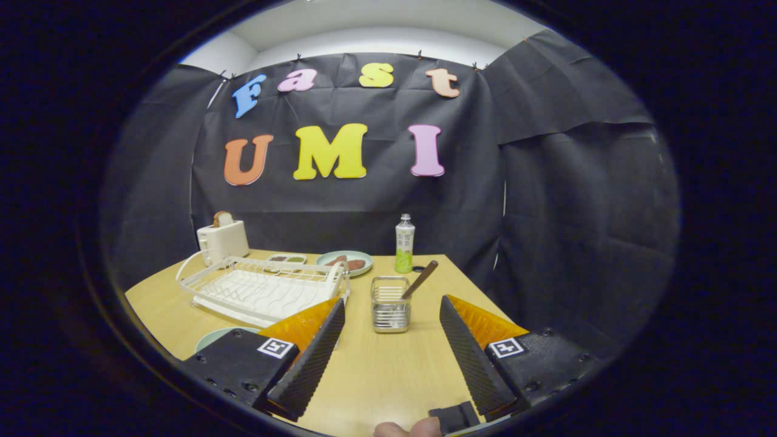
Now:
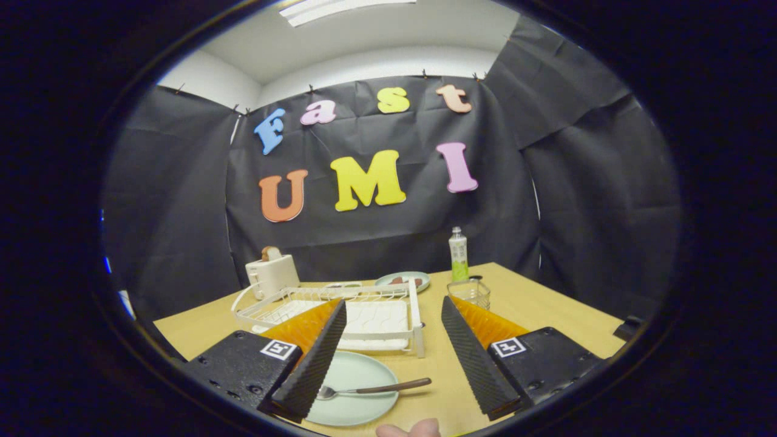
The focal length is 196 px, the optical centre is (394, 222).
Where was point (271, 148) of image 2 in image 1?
[243, 112]
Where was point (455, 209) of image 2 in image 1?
[415, 193]
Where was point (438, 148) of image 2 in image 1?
[411, 128]
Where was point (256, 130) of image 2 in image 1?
[234, 94]
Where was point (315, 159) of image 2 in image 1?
[283, 126]
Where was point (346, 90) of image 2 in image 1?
[332, 61]
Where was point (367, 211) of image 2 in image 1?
[324, 183]
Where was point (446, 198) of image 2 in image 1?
[408, 180]
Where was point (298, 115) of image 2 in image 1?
[278, 81]
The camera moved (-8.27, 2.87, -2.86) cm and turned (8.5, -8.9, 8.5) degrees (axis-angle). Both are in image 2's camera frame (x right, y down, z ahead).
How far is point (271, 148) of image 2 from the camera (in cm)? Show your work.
Match in image 1: (243, 112)
Lens distortion: too large to triangulate
Estimated depth ≈ 95.2 cm
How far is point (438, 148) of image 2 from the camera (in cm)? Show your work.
Match in image 1: (411, 128)
Lens distortion: too large to triangulate
Estimated depth ≈ 96.9 cm
